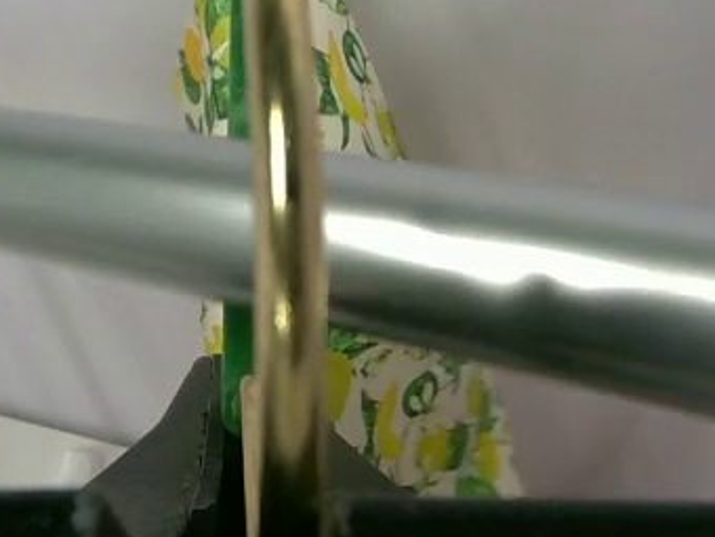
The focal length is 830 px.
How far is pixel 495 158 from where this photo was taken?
0.39 m

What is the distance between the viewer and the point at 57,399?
27.48 inches

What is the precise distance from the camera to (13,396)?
723 millimetres

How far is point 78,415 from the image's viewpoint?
27.93 inches
